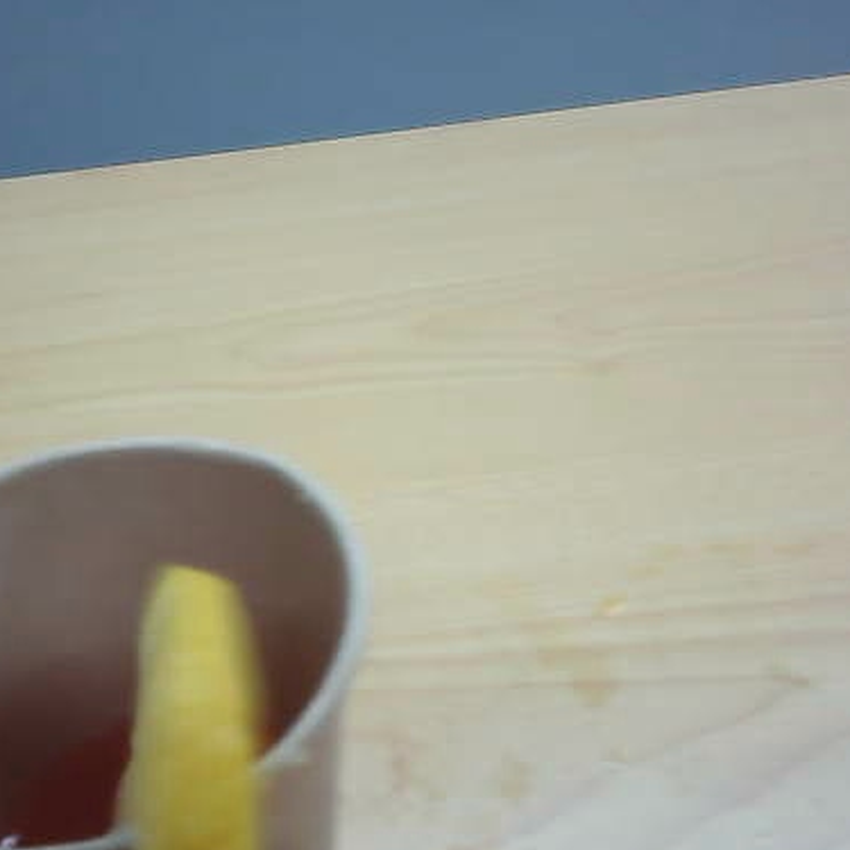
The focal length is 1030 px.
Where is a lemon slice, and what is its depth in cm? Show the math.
Position in the image: (193, 794)
Opposite edges: (135, 828), (257, 826)
Size in the image = sqrt((257 - 135)^2 + (828 - 826)^2) = 122 px
Actual size ≈ 1.0 cm
Depth = focal length * actual size / size in the image = 1030 * 1.0 / 122 = 8.4 cm
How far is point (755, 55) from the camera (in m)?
0.509
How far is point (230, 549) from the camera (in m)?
0.165
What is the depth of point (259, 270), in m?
0.407
